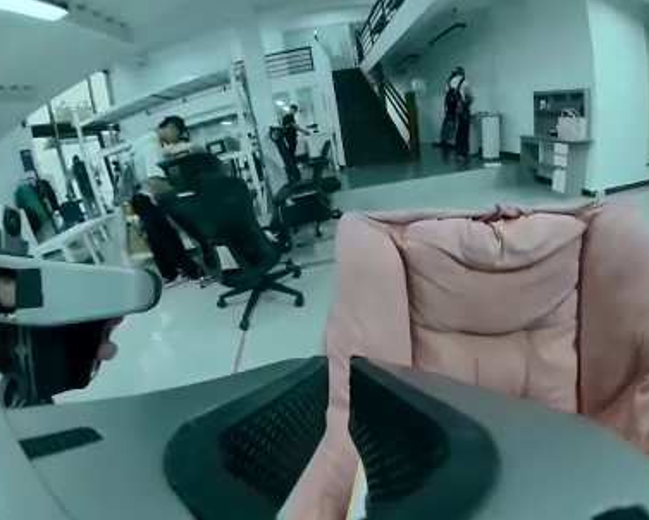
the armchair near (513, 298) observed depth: 0.42 metres
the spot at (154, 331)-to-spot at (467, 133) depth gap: 1.82 metres
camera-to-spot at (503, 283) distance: 0.42 metres
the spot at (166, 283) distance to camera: 2.28 metres
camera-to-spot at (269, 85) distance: 2.44 metres
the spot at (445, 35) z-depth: 3.31 metres
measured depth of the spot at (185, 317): 1.85 metres
